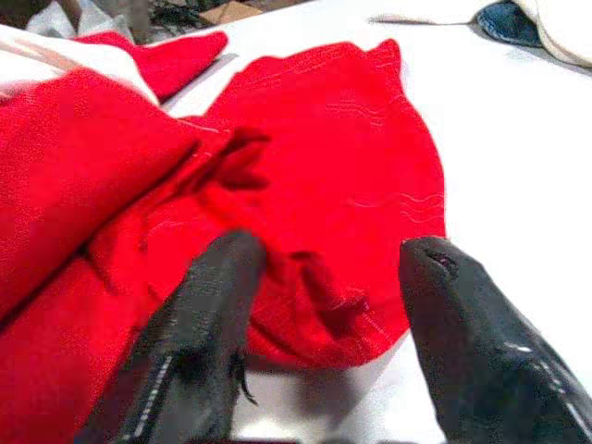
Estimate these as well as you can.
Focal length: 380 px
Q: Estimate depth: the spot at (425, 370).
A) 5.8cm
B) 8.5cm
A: B)
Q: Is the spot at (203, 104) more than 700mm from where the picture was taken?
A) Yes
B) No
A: B)
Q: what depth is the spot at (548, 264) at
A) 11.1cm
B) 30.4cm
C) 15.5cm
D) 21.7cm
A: C)
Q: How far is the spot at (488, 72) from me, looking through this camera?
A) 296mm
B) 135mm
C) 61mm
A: A)
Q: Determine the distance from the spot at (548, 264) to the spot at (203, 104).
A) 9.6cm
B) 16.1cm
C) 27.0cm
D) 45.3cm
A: C)
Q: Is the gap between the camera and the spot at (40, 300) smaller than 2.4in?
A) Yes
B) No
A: B)
